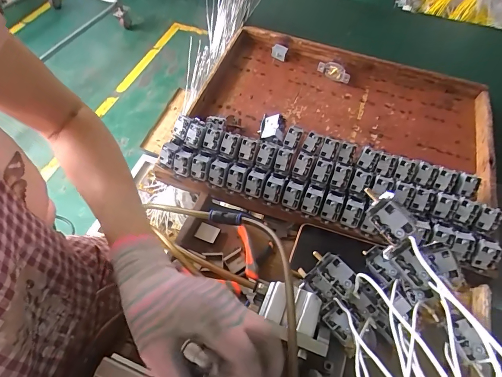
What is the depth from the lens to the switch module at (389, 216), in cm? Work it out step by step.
Edges: (365, 188), (407, 237)
Physical size across the view ≈ 5.3 cm
Apparent size = √((407 - 365)² + (237 - 188)²) = 65 px
Focal length ≈ 340 px
Distance from the camera = focal length × physical size / apparent size = 340 × 5.3 / 65 = 27.7 cm
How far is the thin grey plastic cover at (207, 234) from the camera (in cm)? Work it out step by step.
Edges: (197, 228), (217, 236)
Physical size across the view ≈ 3.1 cm
Apparent size = √((217 - 197)² + (236 - 228)²) = 22 px
Distance from the camera = focal length × physical size / apparent size = 340 × 3.1 / 22 = 47.9 cm
